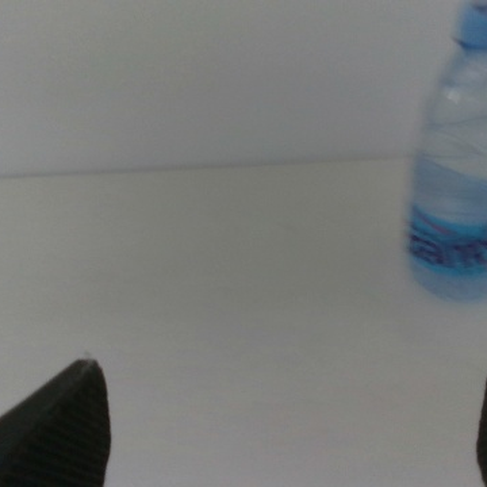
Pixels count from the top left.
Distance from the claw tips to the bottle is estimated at 230 mm.
